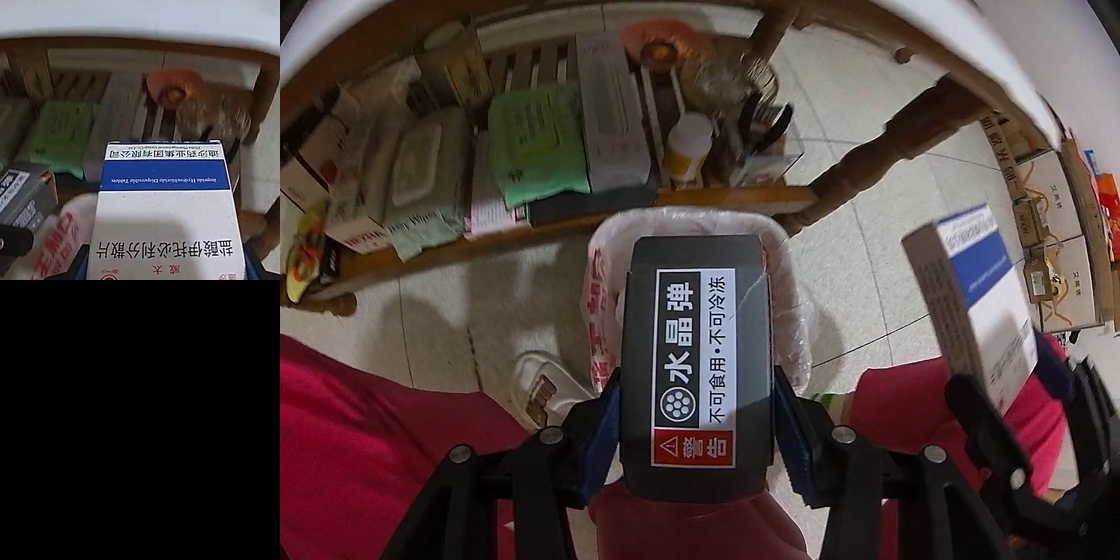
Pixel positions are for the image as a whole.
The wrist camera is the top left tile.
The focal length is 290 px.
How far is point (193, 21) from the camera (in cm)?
15.8
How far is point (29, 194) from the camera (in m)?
0.176
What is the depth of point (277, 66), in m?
0.160
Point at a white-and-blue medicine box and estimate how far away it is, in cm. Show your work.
Pixel: (166, 235)
Endpoints: (93, 228), (239, 228)
Apparent size = 239 − 93 = 146 px
True size ≈ 6.0 cm
Depth = focal length × true size ÷ apparent size = 290 × 6.0 ÷ 146 = 11.9 cm
